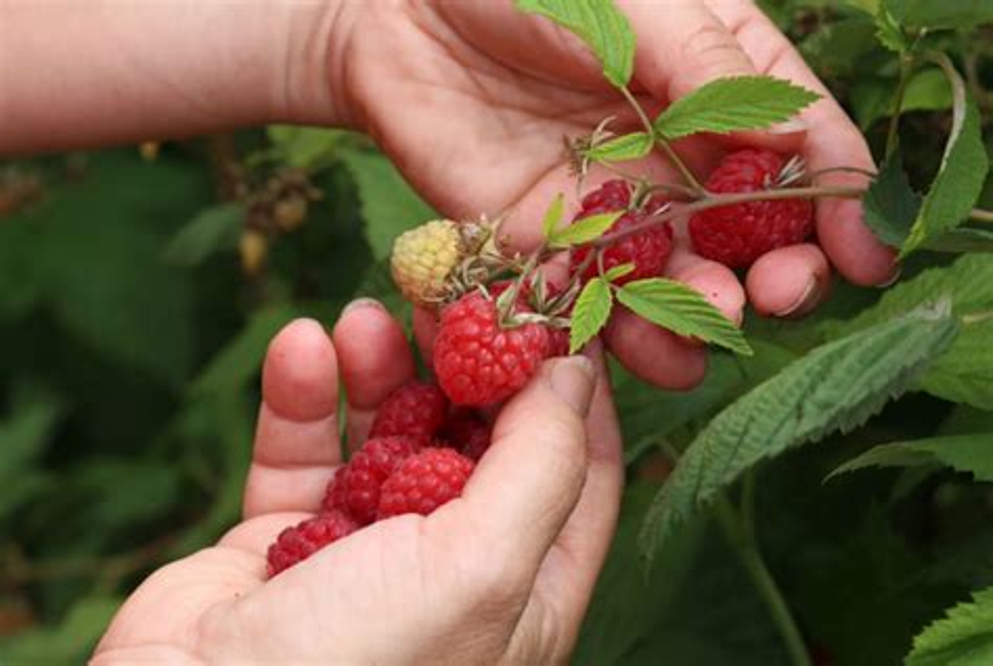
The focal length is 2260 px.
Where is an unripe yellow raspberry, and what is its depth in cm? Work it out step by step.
Position in the image: (426, 260)
Edges: (409, 300), (445, 220)
Size in pixels = sqrt((445 - 409)^2 + (300 - 220)^2) = 88 px
Real size: about 1.6 cm
Distance = focal length * real size / size in pixels = 2260 * 1.6 / 88 = 41.1 cm
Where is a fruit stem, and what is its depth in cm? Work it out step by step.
Position in the image: (730, 202)
Edges: (589, 243), (864, 189)
Size in pixels = sqrt((864 - 589)^2 + (243 - 189)^2) = 280 px
Real size: about 4.9 cm
Distance = focal length * real size / size in pixels = 2260 * 4.9 / 280 = 39.5 cm
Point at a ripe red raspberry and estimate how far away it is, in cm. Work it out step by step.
Position in the image: (753, 216)
Edges: (715, 260), (784, 160)
Size in pixels = sqrt((784 - 715)^2 + (260 - 160)^2) = 121 px
Real size: about 2.2 cm
Distance = focal length * real size / size in pixels = 2260 * 2.2 / 121 = 41.1 cm
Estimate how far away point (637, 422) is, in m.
0.446
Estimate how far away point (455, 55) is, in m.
0.487
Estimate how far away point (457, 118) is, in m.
0.477
